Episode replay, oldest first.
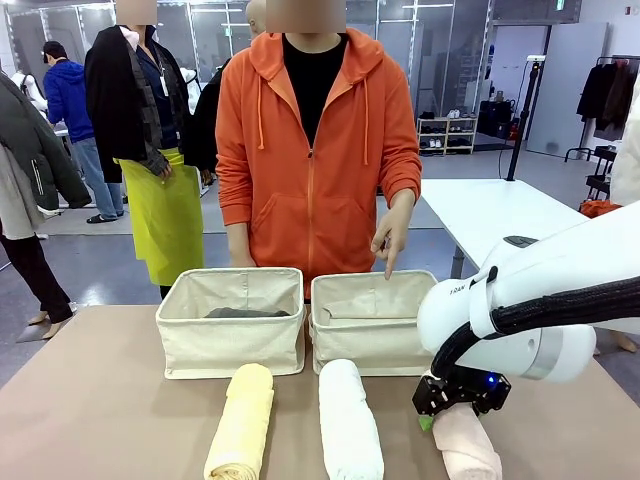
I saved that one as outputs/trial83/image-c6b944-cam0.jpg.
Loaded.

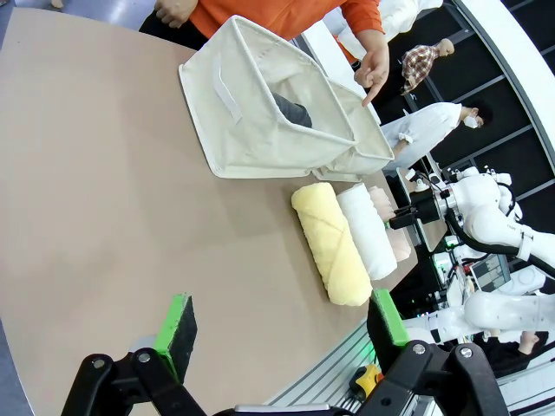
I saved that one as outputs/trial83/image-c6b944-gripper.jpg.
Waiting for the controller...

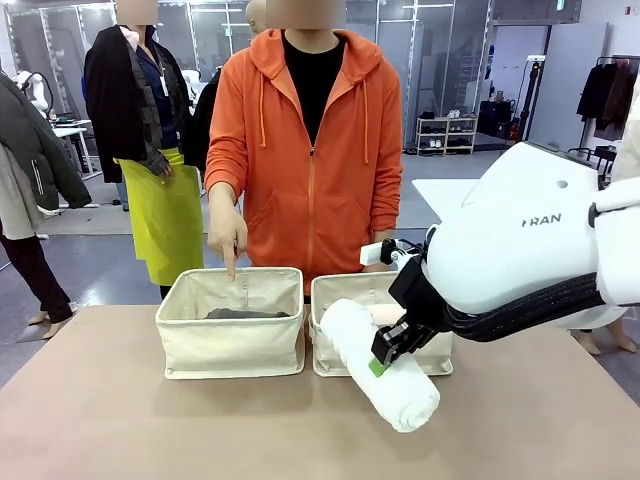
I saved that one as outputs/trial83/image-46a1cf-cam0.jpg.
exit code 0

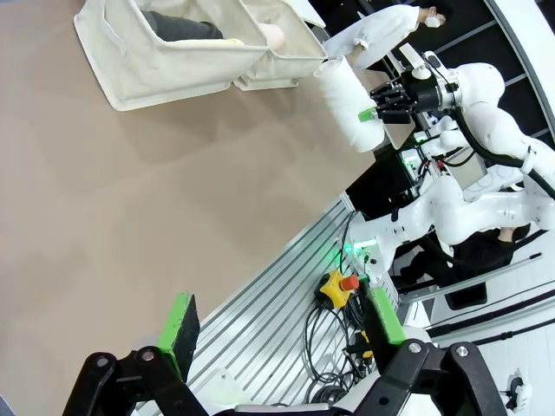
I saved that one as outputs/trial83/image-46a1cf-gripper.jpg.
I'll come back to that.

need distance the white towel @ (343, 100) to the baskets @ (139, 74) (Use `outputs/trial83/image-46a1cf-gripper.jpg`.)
0.405 meters
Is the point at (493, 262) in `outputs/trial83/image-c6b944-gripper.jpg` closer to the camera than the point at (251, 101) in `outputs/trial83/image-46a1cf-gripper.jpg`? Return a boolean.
false
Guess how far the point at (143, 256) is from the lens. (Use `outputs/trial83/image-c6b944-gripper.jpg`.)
0.315 meters
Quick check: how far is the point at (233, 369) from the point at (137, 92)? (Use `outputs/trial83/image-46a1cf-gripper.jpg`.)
0.506 meters
